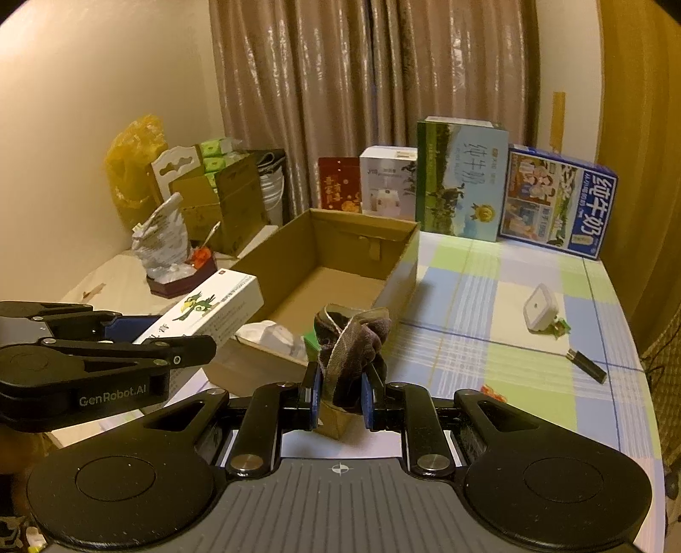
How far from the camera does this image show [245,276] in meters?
0.23

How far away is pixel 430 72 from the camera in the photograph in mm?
1249

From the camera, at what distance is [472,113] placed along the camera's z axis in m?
1.27

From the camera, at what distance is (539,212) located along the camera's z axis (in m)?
0.64

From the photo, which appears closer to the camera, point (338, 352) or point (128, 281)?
point (338, 352)

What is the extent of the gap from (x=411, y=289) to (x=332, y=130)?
1431mm

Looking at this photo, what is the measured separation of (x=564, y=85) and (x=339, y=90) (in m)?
1.15

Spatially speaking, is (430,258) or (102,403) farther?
(430,258)

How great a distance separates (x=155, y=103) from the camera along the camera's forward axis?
138.6cm

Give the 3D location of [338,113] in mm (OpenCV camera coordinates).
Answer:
(-14, -1006, 1566)

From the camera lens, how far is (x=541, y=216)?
641 mm

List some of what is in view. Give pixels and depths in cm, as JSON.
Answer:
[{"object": "scrunchie", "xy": [350, 342], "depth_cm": 13.3}, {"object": "tabletop", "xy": [489, 306], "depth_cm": 52.8}]

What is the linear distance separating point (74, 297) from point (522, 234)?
1.85 meters

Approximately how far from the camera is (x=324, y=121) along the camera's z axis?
1596 millimetres

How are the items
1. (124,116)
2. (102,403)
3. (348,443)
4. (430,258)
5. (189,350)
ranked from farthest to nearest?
(124,116), (430,258), (348,443), (189,350), (102,403)

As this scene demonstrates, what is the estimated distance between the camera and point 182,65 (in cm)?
143.8

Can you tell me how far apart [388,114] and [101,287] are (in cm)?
166.2

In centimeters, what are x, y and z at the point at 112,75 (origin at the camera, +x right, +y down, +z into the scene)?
(-120.9, -115.5, 103.9)
